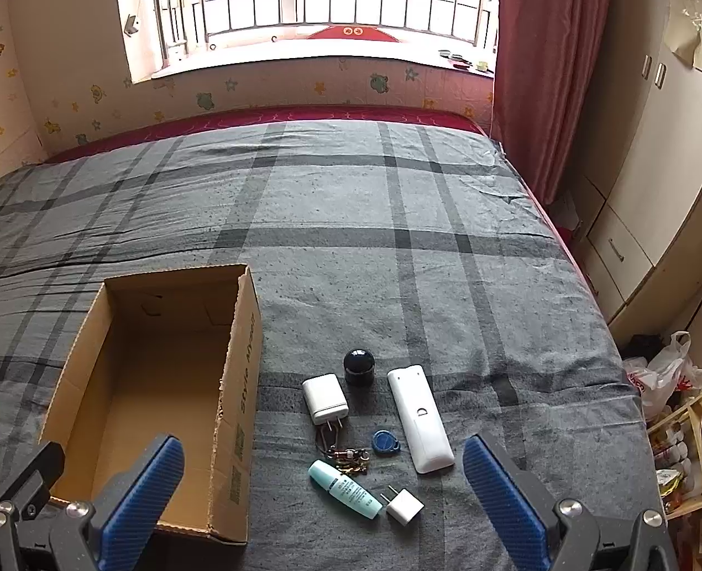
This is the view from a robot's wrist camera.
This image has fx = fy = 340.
<question>Tell me if the white charger at (324, 398) is farther away than the teal tube at (344, 489).</question>
<answer>yes</answer>
<question>Depth difference? the blue fob at (386, 442) vs. the small white plug at (403, 504). Use mm. Number only.</question>
<answer>63</answer>
<question>Which is more close to camera, the white remote at (419, 419) or the bed at (388, 231)?</question>
<answer>white remote</answer>
<question>Depth-wise, which is further back, the black knob at (359, 366) or the spot at pixel (289, 206)?</question>
<answer>spot at pixel (289, 206)</answer>
<question>Tell me the distance from the viewpoint to the spot at pixel (476, 338). Use mm. Number only.</question>
<answer>457</answer>
<question>what is distance of the spot at pixel (307, 504) to the camera
Use mm. Number only.</question>
<answer>297</answer>
<question>What's the camera depth reading for the spot at pixel (290, 246)? Use mm. Number only.</question>
<answer>579</answer>
